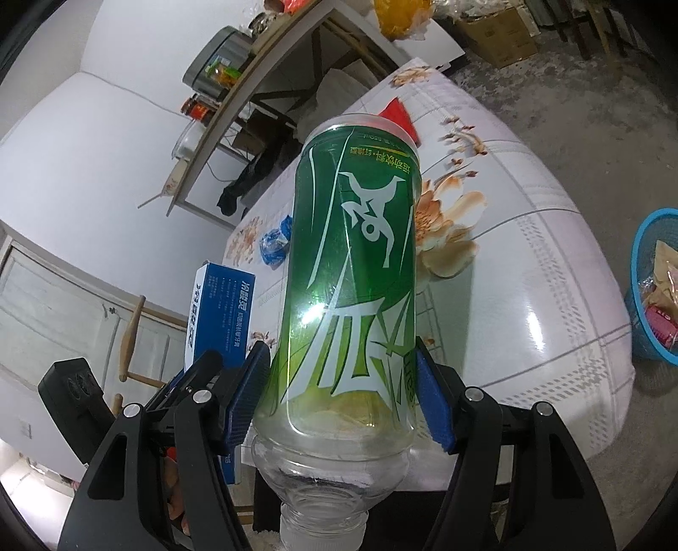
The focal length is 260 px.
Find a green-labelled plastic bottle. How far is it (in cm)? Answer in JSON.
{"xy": [352, 271], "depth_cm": 9.7}
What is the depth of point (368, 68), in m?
0.951
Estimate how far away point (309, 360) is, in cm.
9.0
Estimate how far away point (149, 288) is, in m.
1.280
